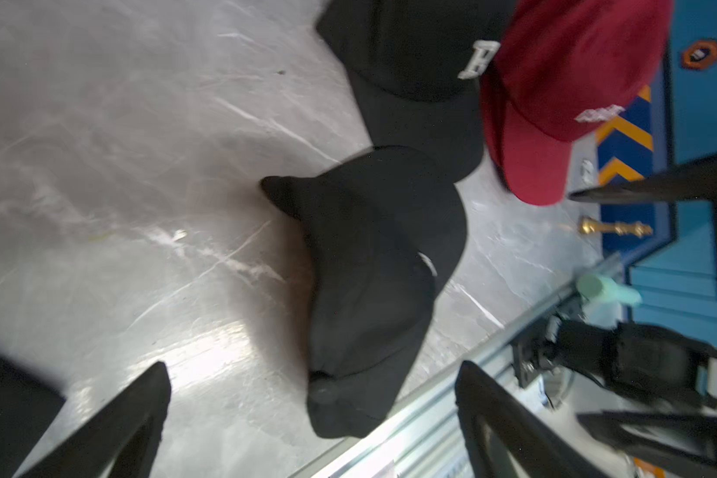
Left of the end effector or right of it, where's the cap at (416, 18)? right
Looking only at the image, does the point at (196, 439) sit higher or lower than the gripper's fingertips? lower
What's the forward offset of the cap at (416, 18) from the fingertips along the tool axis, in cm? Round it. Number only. 20
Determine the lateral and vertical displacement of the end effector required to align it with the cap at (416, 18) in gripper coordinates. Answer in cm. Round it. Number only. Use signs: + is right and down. 8, -11
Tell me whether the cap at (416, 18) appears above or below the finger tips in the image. above
